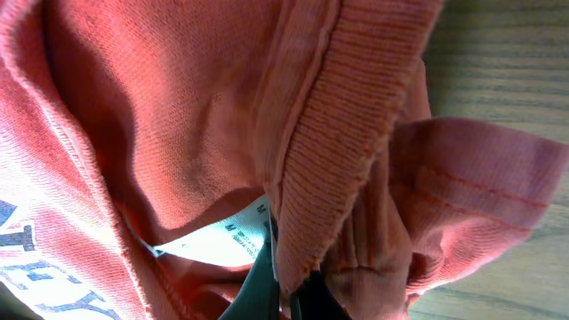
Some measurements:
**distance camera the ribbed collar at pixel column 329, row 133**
2.9 inches

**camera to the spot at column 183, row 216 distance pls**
3.7 inches

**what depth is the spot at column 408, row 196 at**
3.6 inches

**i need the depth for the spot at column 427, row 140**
3.4 inches

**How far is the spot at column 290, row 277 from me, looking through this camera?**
2.8 inches

